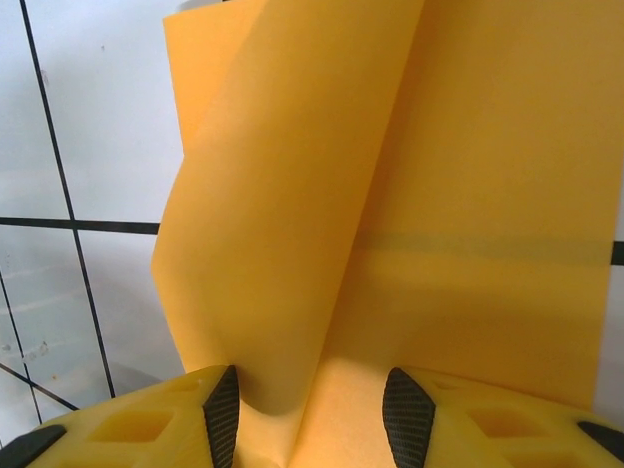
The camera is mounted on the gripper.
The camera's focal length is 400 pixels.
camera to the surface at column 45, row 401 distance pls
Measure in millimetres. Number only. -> 228
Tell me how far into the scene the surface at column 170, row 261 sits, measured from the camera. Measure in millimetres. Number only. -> 89
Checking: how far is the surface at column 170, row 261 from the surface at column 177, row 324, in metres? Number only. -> 0.017
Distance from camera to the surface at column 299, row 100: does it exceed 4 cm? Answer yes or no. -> yes
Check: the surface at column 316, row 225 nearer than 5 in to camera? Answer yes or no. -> yes
